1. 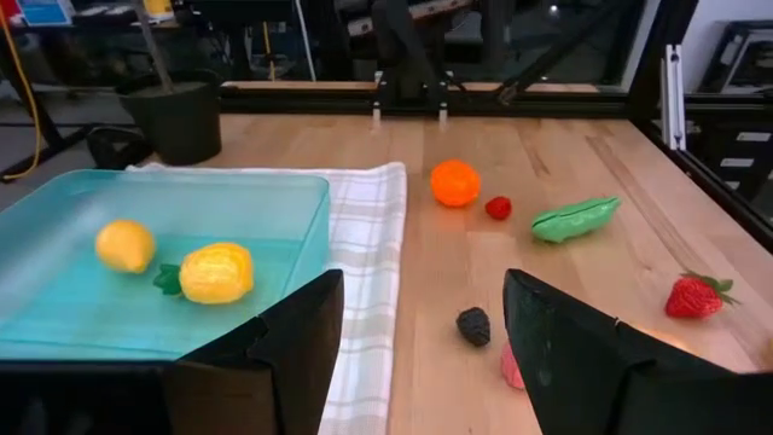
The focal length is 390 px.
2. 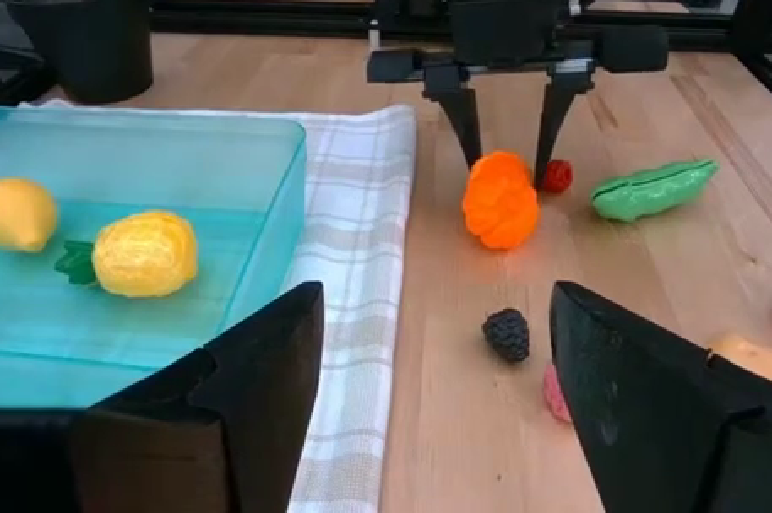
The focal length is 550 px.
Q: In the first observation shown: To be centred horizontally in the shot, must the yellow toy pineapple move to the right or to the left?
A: Right
